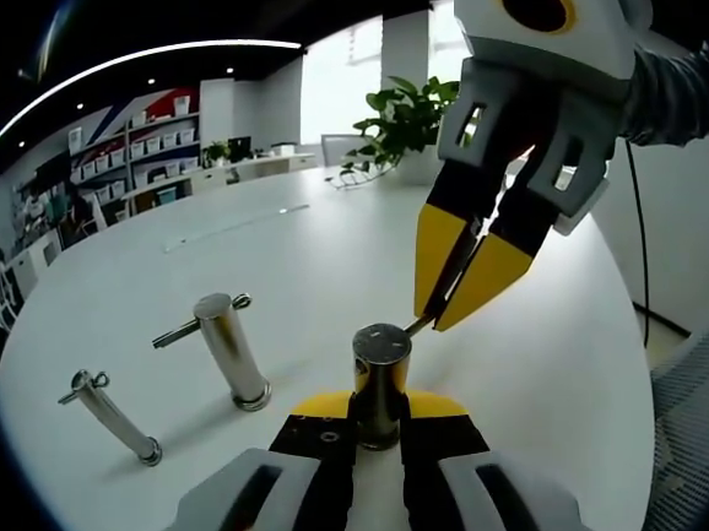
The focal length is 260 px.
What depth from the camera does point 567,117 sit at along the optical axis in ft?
0.23

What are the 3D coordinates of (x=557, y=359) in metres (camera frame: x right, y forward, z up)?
(0.146, 0.136, -0.067)

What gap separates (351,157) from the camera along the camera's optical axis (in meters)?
0.75

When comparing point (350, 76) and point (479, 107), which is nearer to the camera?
point (479, 107)

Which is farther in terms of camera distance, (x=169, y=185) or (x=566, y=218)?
(x=169, y=185)

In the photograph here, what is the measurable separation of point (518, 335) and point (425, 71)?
113.01 inches

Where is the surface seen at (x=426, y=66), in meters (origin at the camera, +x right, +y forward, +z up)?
(0.691, 2.040, 2.076)

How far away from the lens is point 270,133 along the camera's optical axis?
182.33 inches

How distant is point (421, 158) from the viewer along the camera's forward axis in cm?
68.4

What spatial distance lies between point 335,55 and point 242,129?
8.785 feet

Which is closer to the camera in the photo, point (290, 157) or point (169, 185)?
point (290, 157)

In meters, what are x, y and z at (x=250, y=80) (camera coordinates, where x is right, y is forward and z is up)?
(-2.333, 4.302, 4.061)

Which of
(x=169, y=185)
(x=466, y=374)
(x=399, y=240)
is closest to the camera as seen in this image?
(x=466, y=374)

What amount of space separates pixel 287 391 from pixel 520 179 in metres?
0.17

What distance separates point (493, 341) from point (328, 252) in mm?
206

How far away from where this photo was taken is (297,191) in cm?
66.9

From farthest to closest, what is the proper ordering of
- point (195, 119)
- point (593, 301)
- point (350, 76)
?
point (195, 119)
point (350, 76)
point (593, 301)

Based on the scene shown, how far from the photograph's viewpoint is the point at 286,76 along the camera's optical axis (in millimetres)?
3831

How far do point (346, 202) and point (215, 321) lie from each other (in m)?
0.46

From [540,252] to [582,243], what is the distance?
0.582ft

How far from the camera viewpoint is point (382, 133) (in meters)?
0.75

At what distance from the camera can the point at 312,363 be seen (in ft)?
0.50

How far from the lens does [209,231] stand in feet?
1.32
